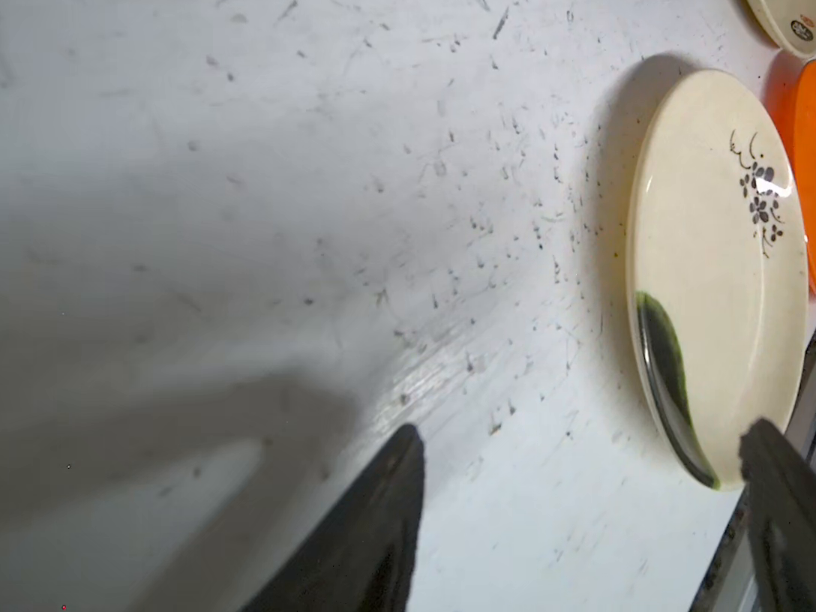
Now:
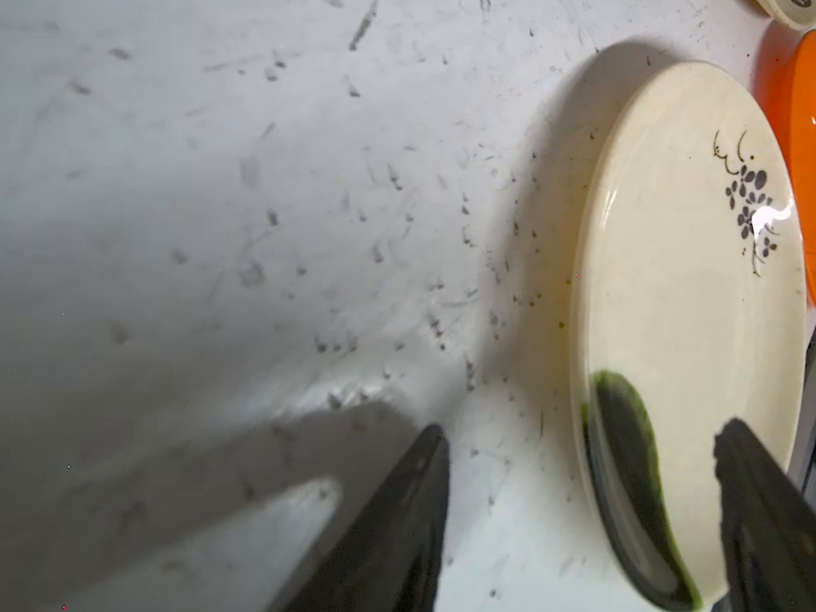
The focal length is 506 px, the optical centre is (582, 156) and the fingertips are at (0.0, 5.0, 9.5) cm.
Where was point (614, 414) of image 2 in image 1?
[654, 329]
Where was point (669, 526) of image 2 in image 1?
[694, 430]
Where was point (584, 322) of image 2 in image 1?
[633, 255]
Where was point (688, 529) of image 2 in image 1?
[709, 436]
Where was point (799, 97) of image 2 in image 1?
[802, 113]
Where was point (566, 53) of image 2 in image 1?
[621, 57]
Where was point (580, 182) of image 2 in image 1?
[630, 153]
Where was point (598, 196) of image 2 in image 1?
[644, 166]
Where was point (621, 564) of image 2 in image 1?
[667, 436]
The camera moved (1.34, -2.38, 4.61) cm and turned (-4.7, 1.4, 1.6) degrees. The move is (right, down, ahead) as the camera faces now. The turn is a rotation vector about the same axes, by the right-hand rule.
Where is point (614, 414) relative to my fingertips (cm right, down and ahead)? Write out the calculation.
Same point in image 1: (654, 329)
Lens distortion: small
Corrected for the turn = (654, 329) rotated by (4.7, -1.4, -1.6) degrees = (644, 282)
Parallax in y = 282 − 414 = -132 px
Pixels from centre = 282 − 156 = 126 px
Depth = (focal length × move down − pixels from centre × move ahead) / parallax = (506 × (-2.38) − 126 × 4.61) / (-132) = (-1204.28 − 580.86) / (-132) = -1785.14 / (-132) = 13.5 cm
Right of the camera ≈ 0.9 cm
Down from the camera ≈ 6.4 cm
From the fingertips = (right, down, depth) − fingertips = (0.9, 6.4, 13.5) − (0.0, 5.0, 9.5) = (0.9, 1.4, 4.0) cm
Would closing now pinch that exact spot? no
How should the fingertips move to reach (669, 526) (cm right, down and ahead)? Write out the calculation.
Same point in image 1: (694, 430)
Lens distortion: small
Corrected for the turn = (694, 430) rotated by (4.7, -1.4, -1.6) degrees = (684, 374)
Parallax in y = 374 − 526 = -152 px
Pixels from centre = 374 − 156 = 218 px
Depth = (focal length × move down − pixels from centre × move ahead) / parallax = (506 × (-2.38) − 218 × 4.61) / (-152) = (-1204.28 − 1004.98) / (-152) = -2209.26 / (-152) = 14.5 cm
Right of the camera ≈ 2.5 cm
Down from the camera ≈ 10.0 cm
From the fingertips = (right, down, depth) − fingertips = (2.5, 10.0, 14.5) − (0.0, 5.0, 9.5) = (2.5, 5.0, 5.0) cm
Would closing now pinch that exact spot? no
